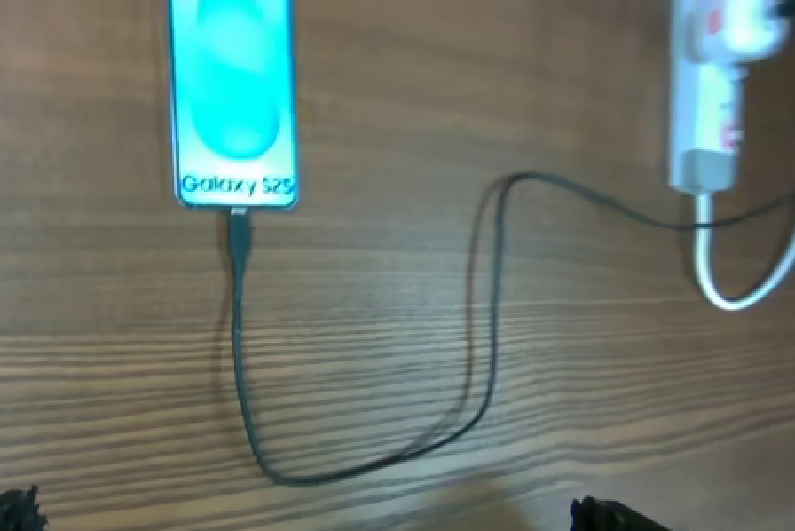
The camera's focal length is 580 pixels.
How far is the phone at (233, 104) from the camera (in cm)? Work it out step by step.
Real size ≈ 6.8 cm
Edge pixels: (173, 104), (293, 104)
Size in the image = 293 - 173 = 120 px
Distance = focal length · real size / size in the image = 580 · 6.8 / 120 = 32.9 cm
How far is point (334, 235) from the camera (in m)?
0.355
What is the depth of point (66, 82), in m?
0.285
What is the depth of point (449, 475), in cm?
40.4
